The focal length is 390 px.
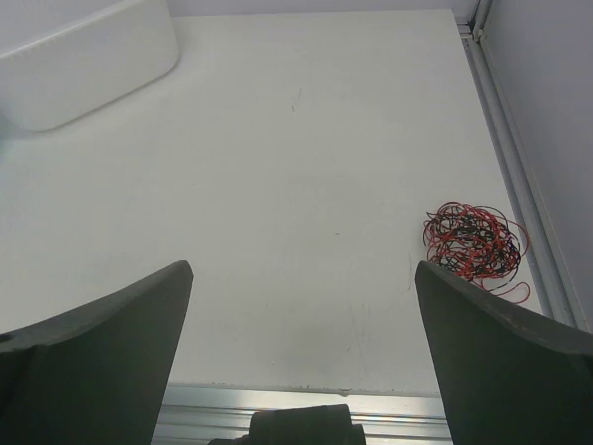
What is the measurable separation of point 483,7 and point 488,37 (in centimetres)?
7.1

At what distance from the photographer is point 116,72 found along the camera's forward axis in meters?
0.63

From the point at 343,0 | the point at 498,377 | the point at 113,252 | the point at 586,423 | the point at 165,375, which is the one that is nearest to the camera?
the point at 586,423

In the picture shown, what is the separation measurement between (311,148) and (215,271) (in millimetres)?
243

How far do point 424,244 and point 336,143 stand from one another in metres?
0.21

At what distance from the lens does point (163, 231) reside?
0.53 metres

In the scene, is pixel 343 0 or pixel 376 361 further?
pixel 343 0

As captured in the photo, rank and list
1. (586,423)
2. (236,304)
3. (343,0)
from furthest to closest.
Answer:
(343,0)
(236,304)
(586,423)

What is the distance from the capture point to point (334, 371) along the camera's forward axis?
40.7cm

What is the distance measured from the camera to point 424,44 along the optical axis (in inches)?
29.41

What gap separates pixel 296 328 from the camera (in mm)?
437

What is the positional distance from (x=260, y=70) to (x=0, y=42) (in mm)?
469

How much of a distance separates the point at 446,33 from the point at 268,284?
630mm

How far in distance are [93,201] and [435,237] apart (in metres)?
0.47

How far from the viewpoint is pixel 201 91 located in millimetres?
693

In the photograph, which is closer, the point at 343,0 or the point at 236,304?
the point at 236,304

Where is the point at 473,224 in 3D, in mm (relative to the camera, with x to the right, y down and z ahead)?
(225, 2, 490)

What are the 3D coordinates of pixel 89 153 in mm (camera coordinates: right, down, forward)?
(-326, -109, 620)

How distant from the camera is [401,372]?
406 mm

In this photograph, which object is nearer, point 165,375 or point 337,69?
point 165,375

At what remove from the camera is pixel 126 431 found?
0.10 meters

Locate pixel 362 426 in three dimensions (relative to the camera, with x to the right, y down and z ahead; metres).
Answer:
(0.062, 0.190, 0.362)

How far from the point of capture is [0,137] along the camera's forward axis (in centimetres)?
64.6
